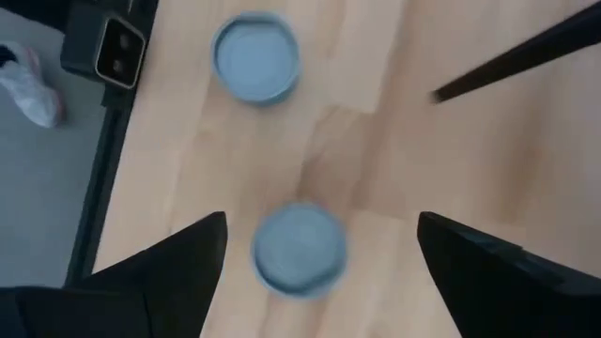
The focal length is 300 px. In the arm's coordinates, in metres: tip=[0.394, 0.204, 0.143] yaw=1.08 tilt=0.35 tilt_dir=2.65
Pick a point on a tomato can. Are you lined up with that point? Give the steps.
Tomato can: pixel (299, 249)
Going straight down, the gripper lands at: (310, 191)
Offset right in the image ≈ -0.009 m
Offset up in the image ≈ -0.036 m
Image right, in the arm's axes = (cos(yaw), sin(yaw)) = (cos(1.08), sin(1.08)) = (0.471, 0.882)
Image up, in the arm's axes = (-sin(yaw), cos(yaw)) = (-0.882, 0.471)
Move = offset right · image right + offset up · image up = -0.009 · (0.471, 0.882) + (-0.036) · (-0.882, 0.471) = (0.028, -0.025) m
New position = tip + move = (0.394, 0.204) + (0.028, -0.025) = (0.422, 0.179) m
Distance to move = √(0.028² + (-0.025)²) = 0.038 m
Lined up (within 0.02 m)? 0.038 ≥ 0.02, so no
